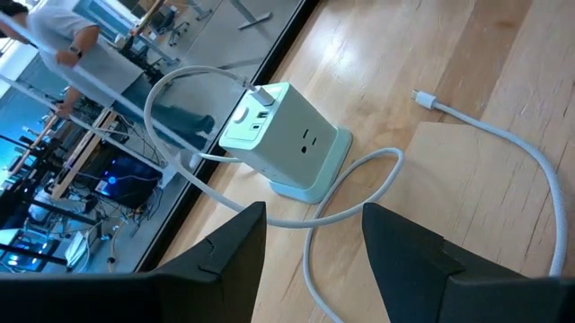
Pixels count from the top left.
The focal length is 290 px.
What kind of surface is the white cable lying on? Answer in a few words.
A light wooden tabletop
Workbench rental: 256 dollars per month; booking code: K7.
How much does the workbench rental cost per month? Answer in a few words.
256 dollars
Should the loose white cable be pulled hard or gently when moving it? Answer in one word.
Gently
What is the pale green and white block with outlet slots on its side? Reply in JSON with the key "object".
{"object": "power strip cube"}
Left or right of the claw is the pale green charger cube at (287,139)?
left
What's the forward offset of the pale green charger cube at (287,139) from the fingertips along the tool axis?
0.13 m
